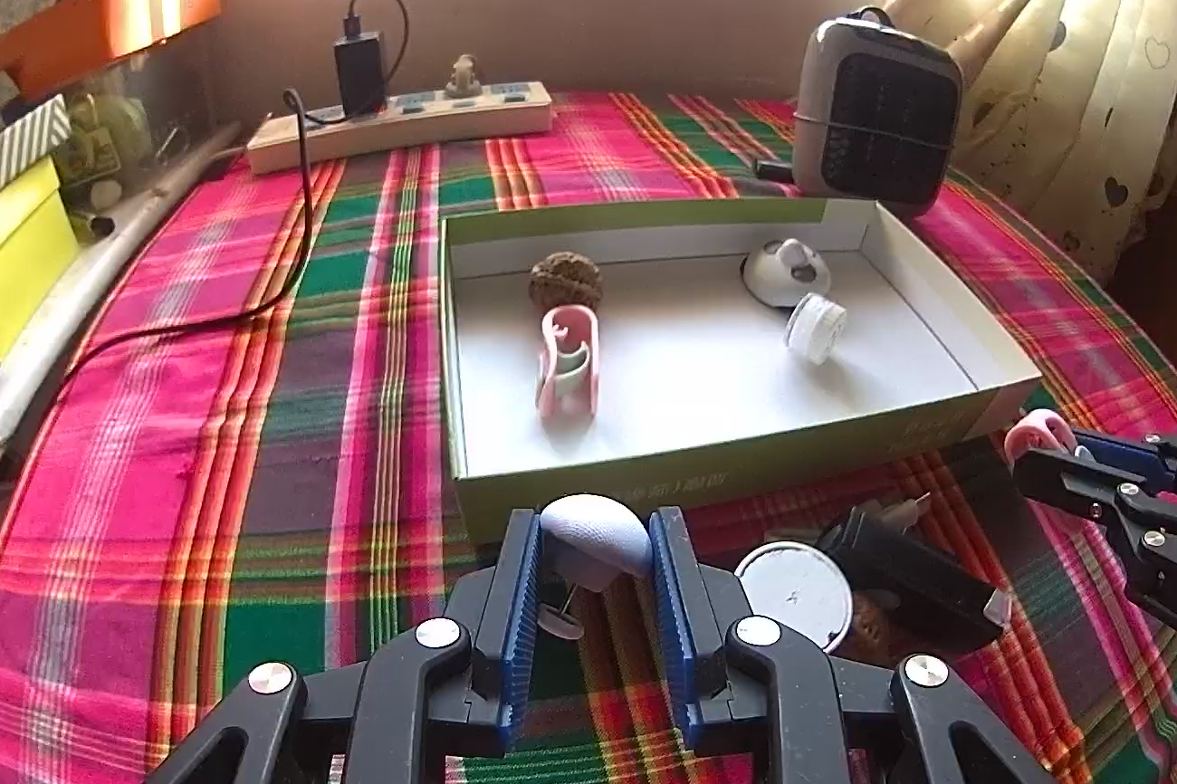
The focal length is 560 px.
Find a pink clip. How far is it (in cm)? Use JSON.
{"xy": [570, 329], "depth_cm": 22.1}
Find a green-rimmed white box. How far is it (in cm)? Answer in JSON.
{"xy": [711, 410], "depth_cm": 21.0}
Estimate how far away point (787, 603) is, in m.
0.12
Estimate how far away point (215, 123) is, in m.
0.47
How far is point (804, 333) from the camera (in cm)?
21.8
